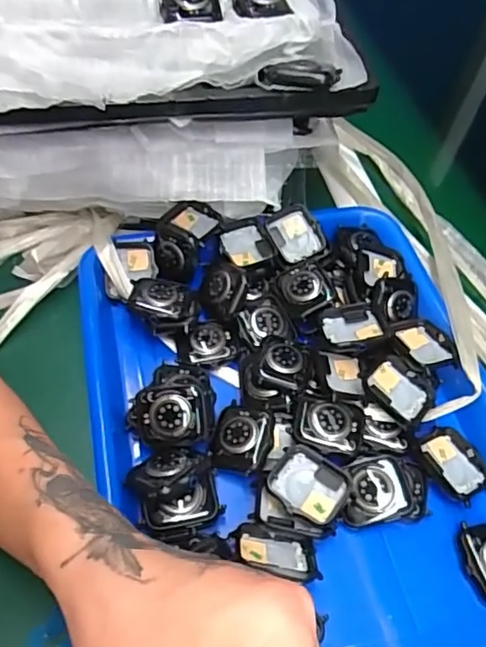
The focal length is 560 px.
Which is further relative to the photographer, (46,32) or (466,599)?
(46,32)

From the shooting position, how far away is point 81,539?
20.8cm

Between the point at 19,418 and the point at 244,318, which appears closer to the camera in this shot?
the point at 19,418

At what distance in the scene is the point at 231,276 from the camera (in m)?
0.395

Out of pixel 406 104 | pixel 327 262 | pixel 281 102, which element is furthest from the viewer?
pixel 406 104

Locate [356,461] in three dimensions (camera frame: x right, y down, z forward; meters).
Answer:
(0.067, 0.083, 0.334)

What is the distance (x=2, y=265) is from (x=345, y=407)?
0.286 meters

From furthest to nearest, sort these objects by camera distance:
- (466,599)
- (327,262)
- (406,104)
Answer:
(406,104) → (327,262) → (466,599)

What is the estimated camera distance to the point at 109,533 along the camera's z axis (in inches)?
8.35

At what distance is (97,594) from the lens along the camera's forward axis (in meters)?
0.188

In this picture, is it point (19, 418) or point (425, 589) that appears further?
point (425, 589)

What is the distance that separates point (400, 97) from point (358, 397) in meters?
0.730

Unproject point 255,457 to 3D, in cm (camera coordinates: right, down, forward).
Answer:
(0.7, 8.0, 32.8)

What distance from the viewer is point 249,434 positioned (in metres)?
0.337

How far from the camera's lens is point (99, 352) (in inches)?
15.49

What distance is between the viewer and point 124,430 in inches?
13.83

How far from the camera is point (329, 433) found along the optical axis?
340 millimetres

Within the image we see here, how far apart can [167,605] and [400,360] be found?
0.235 meters

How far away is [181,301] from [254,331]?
5.6 cm

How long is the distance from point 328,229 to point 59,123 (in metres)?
0.215

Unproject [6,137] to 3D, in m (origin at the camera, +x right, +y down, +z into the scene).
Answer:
(-0.157, -0.123, 0.367)

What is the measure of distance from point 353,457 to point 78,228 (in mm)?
266

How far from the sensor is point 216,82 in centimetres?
36.9
